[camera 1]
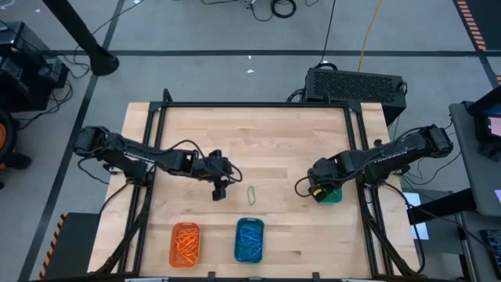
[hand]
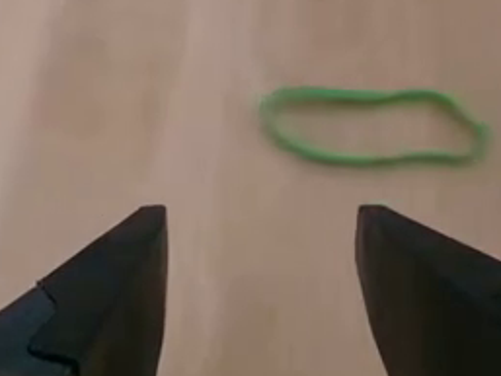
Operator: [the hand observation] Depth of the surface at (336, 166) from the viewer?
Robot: 8.5 inches
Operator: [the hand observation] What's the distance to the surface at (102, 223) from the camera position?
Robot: 8.0 inches
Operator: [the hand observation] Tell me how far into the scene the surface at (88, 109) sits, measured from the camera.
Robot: 8.4 inches
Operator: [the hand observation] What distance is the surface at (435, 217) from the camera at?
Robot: 8.4 inches
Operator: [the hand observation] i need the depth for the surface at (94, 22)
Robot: 8.7 inches
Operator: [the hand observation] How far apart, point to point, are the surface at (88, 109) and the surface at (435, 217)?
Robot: 4.8 inches
